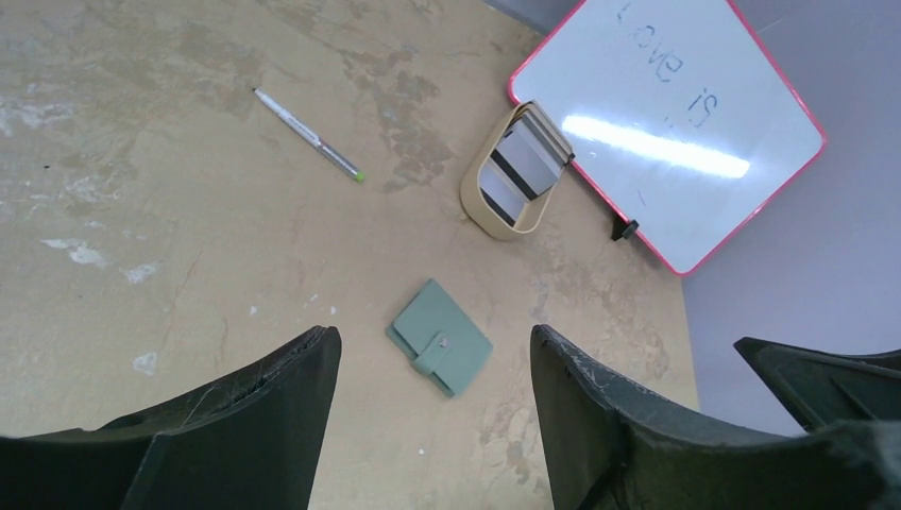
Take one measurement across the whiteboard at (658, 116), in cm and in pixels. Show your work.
True size ≈ 30.0 cm
Edge pixels: (590, 181), (750, 32)
Size in pixels = sqrt((750 - 590)^2 + (181 - 32)^2) = 219 px
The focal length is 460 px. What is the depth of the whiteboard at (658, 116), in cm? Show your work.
Depth = focal length * true size / size in pixels = 460 * 30.0 / 219 = 63.0 cm
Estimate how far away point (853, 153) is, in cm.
65.2
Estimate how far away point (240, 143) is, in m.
0.417
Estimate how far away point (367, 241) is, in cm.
46.8
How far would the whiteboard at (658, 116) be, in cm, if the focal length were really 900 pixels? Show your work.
Depth = focal length * true size / size in pixels = 900 * 30.0 / 219 = 123.3 cm
